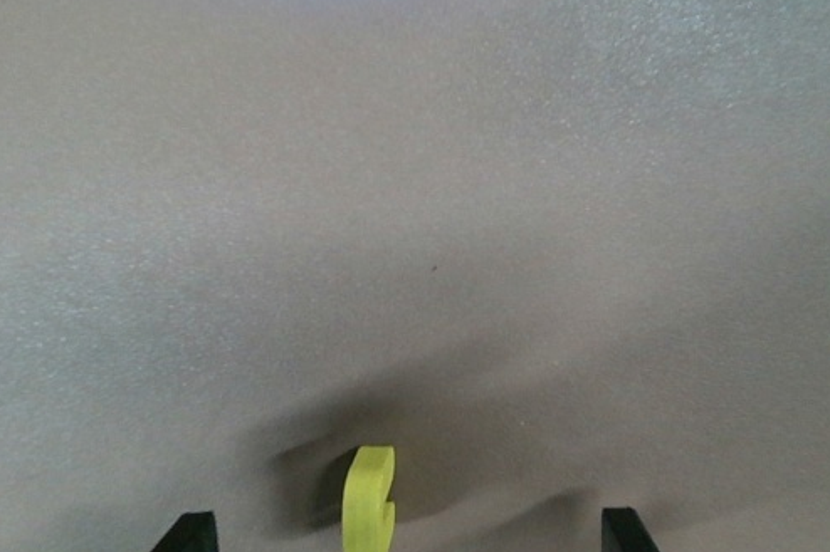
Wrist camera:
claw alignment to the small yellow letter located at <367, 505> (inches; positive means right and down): (-0.3, -0.6)
